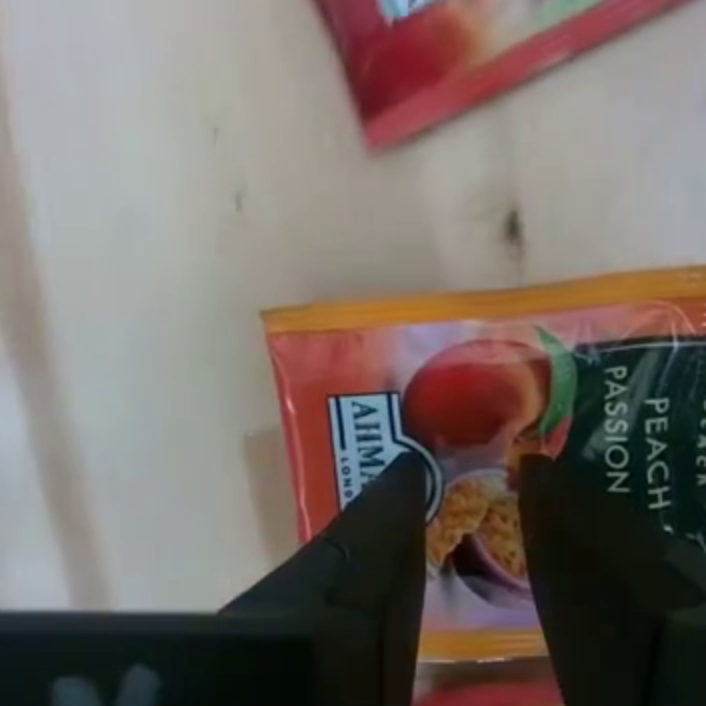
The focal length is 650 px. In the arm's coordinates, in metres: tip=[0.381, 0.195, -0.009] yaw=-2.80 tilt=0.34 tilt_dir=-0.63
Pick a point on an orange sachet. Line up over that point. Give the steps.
Orange sachet: pixel (509, 451)
Going straight down, the gripper lands at: (473, 475)
Offset right in the picture ≈ 0.006 m
Offset up in the picture ≈ 0.004 m
Picture right, in the arm's axes = (cos(yaw), sin(yaw)) = (cos(-2.80), sin(-2.80)) = (-0.942, -0.335)
Picture up, in the arm's axes = (-sin(yaw), cos(yaw)) = (0.335, -0.942)
Move = offset right × picture right + offset up × picture up = 0.006 × (-0.942, -0.335) + 0.004 × (0.335, -0.942) = (-0.004, -0.006) m
Target = tip + move = (0.381, 0.195) + (-0.004, -0.006) = (0.377, 0.189) m
Length of the move = √((-0.004)² + (-0.006)²) = 0.007 m
Already lined up (within 0.02 m)? 0.007 < 0.02, so yes
